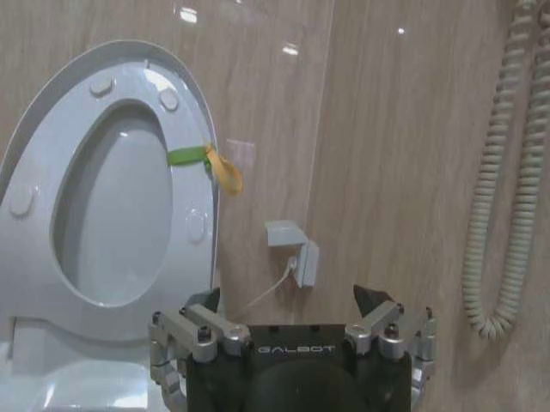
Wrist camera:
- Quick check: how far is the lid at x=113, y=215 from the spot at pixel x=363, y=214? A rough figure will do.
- 0.52 m.
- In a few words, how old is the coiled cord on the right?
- Can't tell from the photo
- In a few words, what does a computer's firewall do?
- Filters network traffic
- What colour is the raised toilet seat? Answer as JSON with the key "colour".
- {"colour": "white"}
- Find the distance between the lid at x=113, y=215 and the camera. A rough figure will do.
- 0.56 m.
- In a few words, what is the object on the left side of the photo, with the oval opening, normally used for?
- Sitting on a toilet
